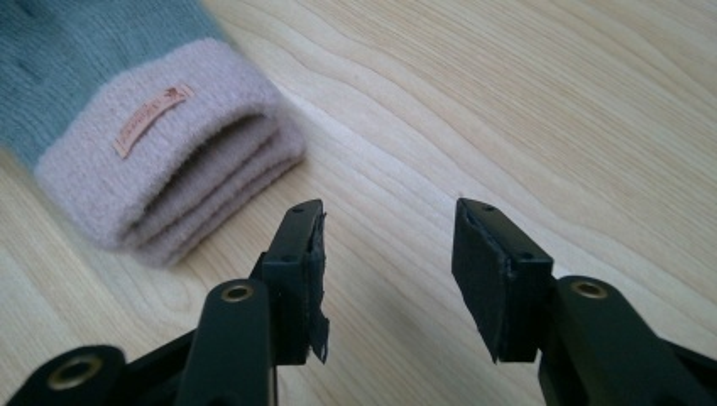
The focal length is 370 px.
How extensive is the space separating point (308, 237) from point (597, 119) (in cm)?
16.3

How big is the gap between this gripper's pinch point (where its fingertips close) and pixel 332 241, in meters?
0.043

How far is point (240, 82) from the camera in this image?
0.422ft

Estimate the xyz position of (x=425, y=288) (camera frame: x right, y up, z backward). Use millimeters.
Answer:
(27, -33, -145)

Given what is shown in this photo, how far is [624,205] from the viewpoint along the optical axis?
158mm

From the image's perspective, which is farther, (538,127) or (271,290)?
(538,127)

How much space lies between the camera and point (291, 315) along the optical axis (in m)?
0.072

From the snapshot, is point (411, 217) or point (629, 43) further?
point (629, 43)

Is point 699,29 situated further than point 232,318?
Yes

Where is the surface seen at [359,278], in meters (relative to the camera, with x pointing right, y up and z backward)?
(0.001, -0.029, -0.146)

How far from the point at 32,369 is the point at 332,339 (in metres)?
0.107

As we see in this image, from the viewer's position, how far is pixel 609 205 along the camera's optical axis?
0.158 m

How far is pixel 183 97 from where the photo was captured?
12.4 cm

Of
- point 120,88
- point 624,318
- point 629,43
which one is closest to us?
point 624,318

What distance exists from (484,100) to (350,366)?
0.133 meters

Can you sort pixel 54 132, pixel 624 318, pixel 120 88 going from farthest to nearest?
pixel 54 132 > pixel 120 88 > pixel 624 318

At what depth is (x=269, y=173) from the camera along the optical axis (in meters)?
0.154

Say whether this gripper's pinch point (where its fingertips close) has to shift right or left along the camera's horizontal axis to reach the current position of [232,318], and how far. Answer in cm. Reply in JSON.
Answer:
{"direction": "left", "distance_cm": 3.0}

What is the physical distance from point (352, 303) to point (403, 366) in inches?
1.15

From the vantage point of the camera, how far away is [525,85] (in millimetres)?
180

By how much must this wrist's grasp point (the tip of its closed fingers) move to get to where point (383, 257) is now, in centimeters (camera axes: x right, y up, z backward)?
(0.2, -1.4, -3.6)

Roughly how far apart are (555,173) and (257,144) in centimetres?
12.9

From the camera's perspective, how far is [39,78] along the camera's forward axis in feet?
0.535

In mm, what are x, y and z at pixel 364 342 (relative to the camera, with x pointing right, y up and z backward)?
(3, -52, -137)

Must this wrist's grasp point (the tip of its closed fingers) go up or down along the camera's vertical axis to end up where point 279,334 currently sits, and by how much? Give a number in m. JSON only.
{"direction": "down", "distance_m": 0.018}

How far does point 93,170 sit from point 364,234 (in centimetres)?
9.8

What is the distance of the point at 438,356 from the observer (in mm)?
136
